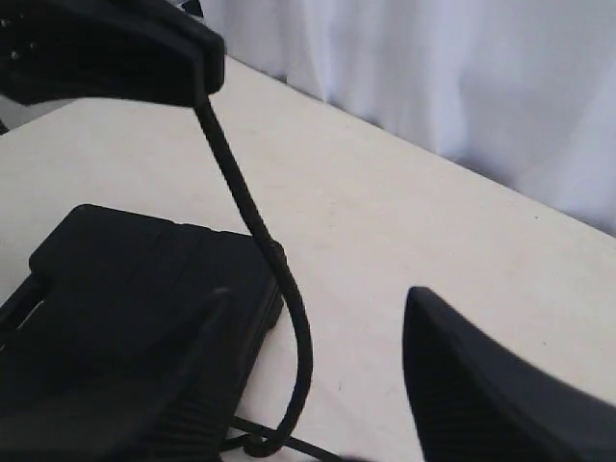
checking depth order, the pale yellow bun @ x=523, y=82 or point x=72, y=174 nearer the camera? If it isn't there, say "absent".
absent

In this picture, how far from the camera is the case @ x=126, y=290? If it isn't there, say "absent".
Roughly 389 mm.

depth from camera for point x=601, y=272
Roughly 459 mm.

